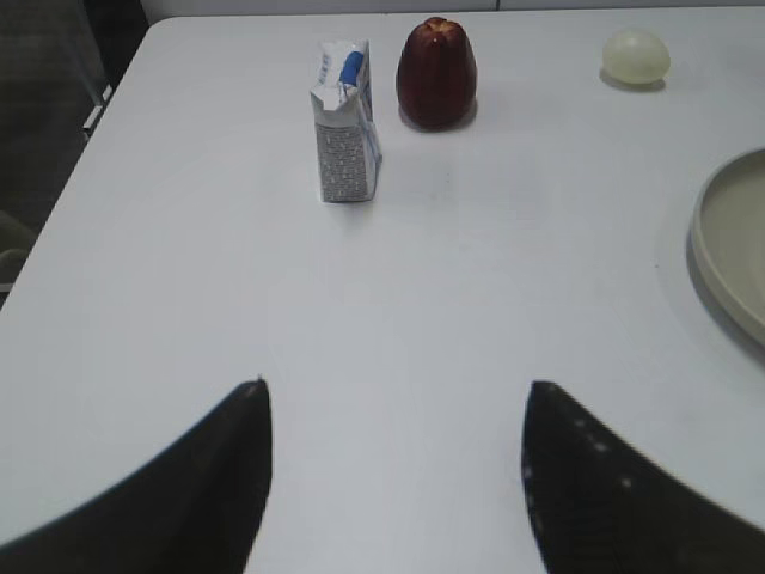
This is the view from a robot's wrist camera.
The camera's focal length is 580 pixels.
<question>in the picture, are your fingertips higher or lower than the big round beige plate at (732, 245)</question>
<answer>lower</answer>
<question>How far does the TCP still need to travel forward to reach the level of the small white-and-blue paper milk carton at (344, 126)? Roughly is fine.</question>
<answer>roughly 12 in</answer>
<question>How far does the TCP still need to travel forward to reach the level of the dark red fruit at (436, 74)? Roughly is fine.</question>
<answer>roughly 16 in</answer>
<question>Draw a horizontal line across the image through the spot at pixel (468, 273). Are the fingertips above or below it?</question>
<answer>below</answer>
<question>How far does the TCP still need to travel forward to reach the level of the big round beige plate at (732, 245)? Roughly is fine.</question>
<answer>roughly 11 in</answer>
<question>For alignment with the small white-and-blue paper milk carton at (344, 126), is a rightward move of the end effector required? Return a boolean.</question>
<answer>false</answer>
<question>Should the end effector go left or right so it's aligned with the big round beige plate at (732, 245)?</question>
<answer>right</answer>
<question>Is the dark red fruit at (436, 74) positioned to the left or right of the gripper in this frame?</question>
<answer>right</answer>
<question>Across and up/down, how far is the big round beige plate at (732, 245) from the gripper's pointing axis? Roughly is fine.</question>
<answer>9 in right, 2 in down</answer>
